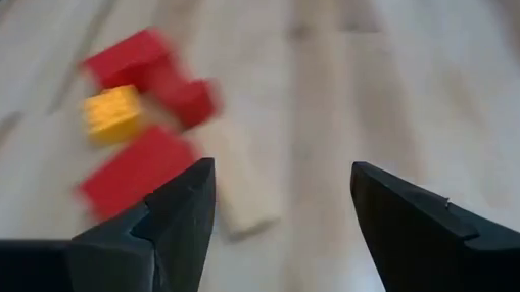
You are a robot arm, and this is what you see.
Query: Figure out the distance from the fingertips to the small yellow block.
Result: 16.4 cm.
